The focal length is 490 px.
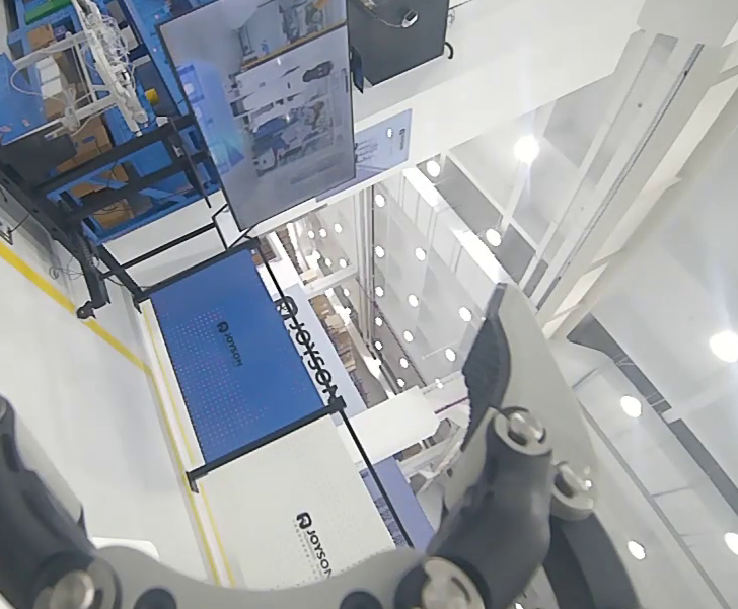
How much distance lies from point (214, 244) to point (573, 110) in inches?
143.51

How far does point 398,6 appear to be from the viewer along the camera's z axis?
2596 millimetres

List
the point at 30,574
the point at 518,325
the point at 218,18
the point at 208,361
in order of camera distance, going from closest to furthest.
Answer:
the point at 30,574
the point at 518,325
the point at 218,18
the point at 208,361

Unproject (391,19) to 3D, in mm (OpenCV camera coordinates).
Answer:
(137, -1542, 2601)

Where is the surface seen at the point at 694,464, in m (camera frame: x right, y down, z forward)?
(3.412, 1.683, 5.872)

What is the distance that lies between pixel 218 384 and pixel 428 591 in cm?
301.3

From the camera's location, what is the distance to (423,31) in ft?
9.030

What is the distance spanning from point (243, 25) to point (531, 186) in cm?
461.4

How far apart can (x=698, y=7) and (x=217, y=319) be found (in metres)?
3.317

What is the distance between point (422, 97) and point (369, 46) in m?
0.488

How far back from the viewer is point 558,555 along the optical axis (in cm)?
9.2

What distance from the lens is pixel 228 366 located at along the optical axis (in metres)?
2.896

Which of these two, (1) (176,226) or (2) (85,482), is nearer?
(2) (85,482)

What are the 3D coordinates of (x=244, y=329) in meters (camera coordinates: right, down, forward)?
(-0.762, 0.162, 2.956)

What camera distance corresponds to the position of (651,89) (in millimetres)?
4088

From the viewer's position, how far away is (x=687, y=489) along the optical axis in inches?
235.84

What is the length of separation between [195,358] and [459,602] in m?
3.038

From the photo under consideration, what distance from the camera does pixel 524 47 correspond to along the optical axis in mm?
3119

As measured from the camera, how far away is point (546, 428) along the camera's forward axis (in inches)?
4.00

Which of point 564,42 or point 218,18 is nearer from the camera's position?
point 218,18

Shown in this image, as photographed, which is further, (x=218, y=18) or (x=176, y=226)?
(x=176, y=226)

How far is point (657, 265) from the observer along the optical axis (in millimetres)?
5382

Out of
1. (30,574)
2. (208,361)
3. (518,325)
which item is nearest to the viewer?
(30,574)
